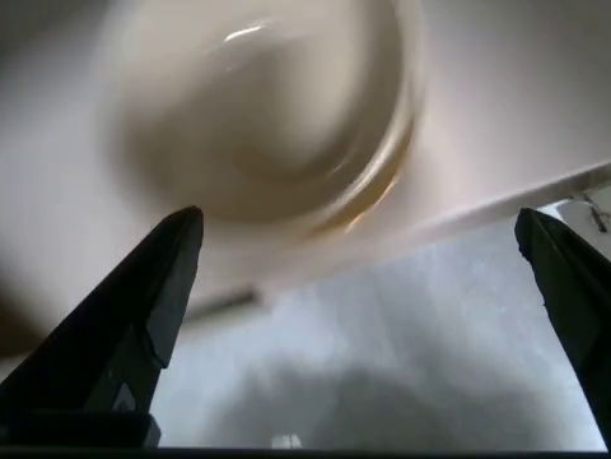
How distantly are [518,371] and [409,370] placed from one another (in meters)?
0.155

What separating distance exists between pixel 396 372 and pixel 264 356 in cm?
22.3

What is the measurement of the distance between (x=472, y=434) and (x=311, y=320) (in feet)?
0.960

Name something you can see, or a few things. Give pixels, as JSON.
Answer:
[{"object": "bowl", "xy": [265, 109]}]

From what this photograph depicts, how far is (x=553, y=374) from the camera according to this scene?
21.89 inches

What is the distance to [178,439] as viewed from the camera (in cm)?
75.3

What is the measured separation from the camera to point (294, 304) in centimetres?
69.2

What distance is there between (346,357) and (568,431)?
0.326 metres

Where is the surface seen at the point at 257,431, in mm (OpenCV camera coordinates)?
(-80, 341, 706)

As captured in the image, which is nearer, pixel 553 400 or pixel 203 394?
pixel 553 400

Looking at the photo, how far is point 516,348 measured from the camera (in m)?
0.573

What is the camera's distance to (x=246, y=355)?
2.357 ft

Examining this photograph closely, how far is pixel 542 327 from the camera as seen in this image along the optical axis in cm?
56.1

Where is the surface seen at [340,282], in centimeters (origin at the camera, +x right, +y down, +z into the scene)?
(5.7, 8.4, 66.5)

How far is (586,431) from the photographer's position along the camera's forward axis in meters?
0.542

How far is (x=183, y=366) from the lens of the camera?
75.9 cm
